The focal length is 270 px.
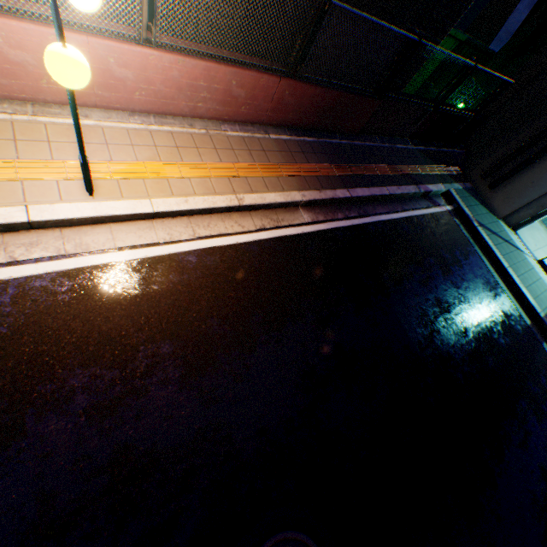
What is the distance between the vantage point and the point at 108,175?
386 cm

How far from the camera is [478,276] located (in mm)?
7180

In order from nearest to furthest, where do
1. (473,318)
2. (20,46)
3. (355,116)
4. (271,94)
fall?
(20,46) → (271,94) → (473,318) → (355,116)

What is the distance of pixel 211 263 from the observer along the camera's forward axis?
13.6 ft

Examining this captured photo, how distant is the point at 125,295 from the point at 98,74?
10.3 ft

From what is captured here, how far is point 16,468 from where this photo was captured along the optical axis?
2436 mm

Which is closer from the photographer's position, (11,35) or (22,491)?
(22,491)

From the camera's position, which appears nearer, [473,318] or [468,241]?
[473,318]

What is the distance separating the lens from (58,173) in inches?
140

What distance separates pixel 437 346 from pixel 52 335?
6.13 metres

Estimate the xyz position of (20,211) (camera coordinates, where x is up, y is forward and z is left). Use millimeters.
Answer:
(722, 3188, 2943)

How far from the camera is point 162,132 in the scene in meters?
4.64

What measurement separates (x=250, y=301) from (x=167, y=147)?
2.91 meters

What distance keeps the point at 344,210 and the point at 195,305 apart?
3970 millimetres

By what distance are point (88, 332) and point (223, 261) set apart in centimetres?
194

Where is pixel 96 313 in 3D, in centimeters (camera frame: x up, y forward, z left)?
(-47, 323, 209)

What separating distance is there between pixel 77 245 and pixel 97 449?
2.35 m

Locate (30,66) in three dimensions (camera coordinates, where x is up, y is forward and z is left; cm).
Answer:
(264, 348, 309)

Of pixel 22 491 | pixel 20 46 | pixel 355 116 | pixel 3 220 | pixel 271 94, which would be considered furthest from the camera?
pixel 355 116

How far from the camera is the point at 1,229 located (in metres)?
3.12

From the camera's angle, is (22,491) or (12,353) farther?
(12,353)

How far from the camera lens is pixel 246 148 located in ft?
17.5

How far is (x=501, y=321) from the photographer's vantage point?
21.9 ft
